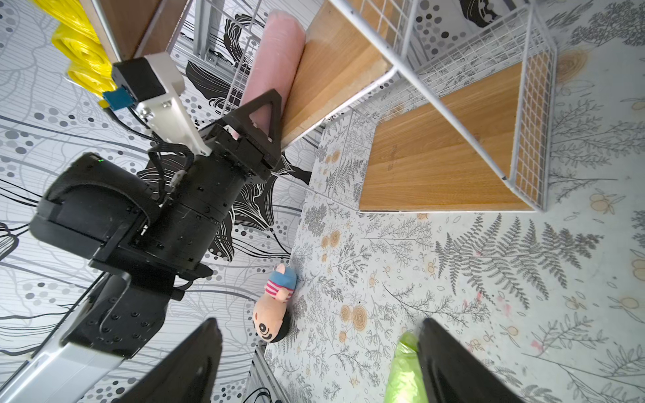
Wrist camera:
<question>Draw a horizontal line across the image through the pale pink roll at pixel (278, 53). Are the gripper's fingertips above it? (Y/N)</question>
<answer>N.</answer>
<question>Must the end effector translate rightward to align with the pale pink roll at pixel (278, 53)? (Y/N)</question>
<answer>N</answer>
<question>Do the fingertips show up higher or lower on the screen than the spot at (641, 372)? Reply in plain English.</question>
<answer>In the picture, the fingertips appear higher than the spot at (641, 372).</answer>
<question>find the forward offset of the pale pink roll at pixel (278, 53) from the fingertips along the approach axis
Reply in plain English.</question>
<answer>Measured along the approach axis, the fingertips are short of the pale pink roll at pixel (278, 53) by 25.2 cm.</answer>
